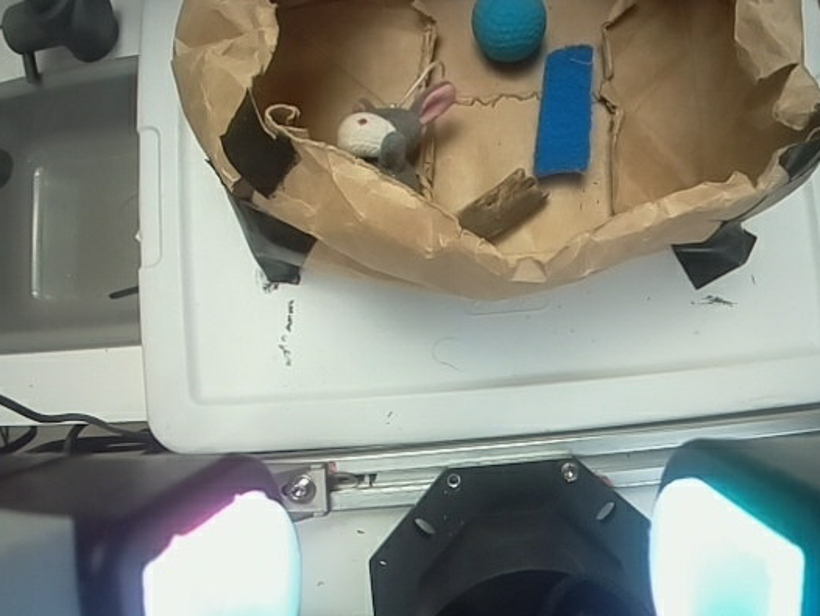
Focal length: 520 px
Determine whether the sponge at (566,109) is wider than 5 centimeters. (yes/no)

no

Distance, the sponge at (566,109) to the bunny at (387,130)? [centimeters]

The direct distance between the sponge at (566,109) and the bunny at (387,130) works out to 9.8 centimeters.

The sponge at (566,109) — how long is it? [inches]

The length of the sponge at (566,109) is about 2.8 inches.

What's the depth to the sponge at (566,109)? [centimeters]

Along the camera's viewing axis, the sponge at (566,109) is 27.1 centimeters out.

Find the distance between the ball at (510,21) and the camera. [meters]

Seen from the camera, the ball at (510,21) lies at a depth of 0.264 meters.

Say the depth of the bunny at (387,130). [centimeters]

The z-distance from the camera to the bunny at (387,130) is 24.3 centimeters.

